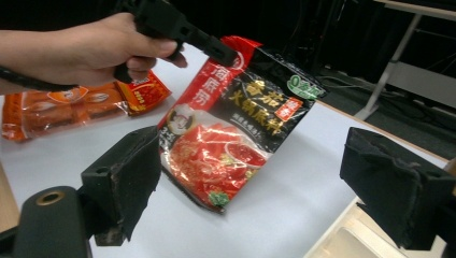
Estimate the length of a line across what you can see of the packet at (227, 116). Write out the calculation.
Actual size ≈ 14.1 cm
Endpoints: (190, 85), (271, 154)
Size in the image = sqrt((271 - 190)^2 + (154 - 85)^2) = 106 px
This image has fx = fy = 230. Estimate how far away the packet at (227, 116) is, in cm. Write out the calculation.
Distance from the camera = focal length * actual size / size in the image = 230 * 14.1 / 106 = 30.6 cm
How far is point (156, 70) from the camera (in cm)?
55.9
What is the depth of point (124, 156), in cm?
7.0
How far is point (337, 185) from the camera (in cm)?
32.6
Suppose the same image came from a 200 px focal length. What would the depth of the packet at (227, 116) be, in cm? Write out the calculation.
Distance from the camera = focal length * actual size / size in the image = 200 * 14.1 / 106 = 26.6 cm
